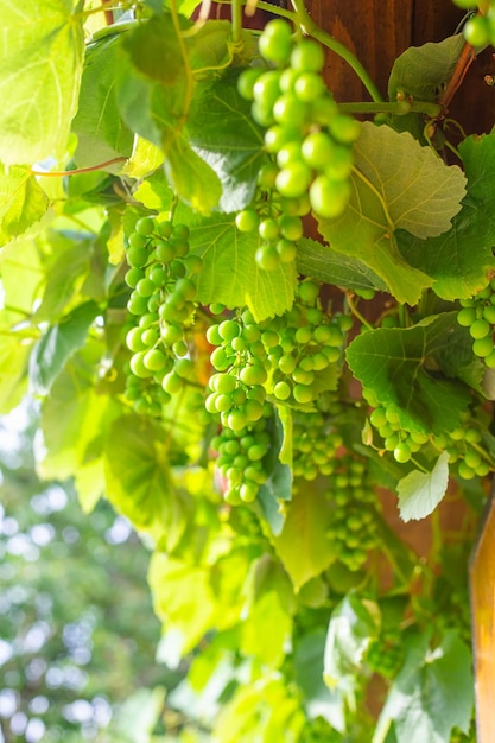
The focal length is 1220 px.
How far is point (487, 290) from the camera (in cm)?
66.6
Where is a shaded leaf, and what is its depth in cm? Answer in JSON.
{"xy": [394, 205], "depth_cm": 66.4}
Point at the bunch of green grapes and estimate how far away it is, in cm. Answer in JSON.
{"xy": [300, 124], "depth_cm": 50.5}
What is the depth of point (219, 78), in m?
0.631
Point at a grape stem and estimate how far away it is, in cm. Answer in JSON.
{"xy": [393, 108], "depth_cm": 67.7}
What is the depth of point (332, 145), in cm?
49.5
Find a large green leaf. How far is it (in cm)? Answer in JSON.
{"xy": [164, 107], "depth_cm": 57.6}
